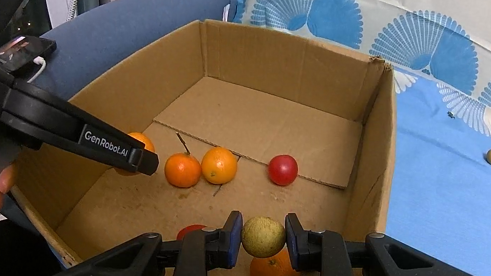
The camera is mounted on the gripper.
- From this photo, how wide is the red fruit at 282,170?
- The breadth of the red fruit at 282,170 is about 3.1 centimetres.
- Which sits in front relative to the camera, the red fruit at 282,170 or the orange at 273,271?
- In this photo, of the red fruit at 282,170 and the orange at 273,271, the one closer to the camera is the orange.
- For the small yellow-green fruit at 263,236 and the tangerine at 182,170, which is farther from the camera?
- From the camera's viewpoint, the farther of the small yellow-green fruit at 263,236 and the tangerine at 182,170 is the tangerine.
